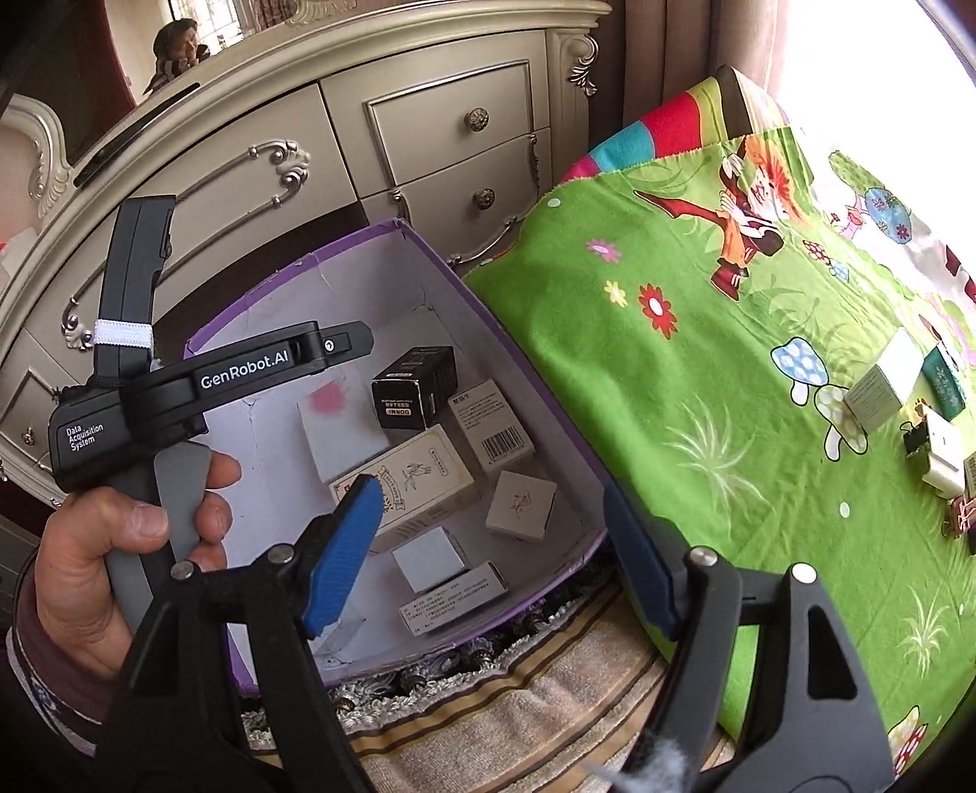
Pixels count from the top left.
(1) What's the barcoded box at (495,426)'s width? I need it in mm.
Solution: approx. 40 millimetres
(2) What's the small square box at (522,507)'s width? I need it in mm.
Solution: approx. 39 millimetres
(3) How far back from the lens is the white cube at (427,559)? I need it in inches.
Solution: approx. 8.7 inches
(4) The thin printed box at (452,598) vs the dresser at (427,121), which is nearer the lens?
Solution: the thin printed box
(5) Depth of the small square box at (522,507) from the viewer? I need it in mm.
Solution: approx. 237 millimetres
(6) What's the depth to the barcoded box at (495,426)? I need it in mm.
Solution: approx. 273 millimetres
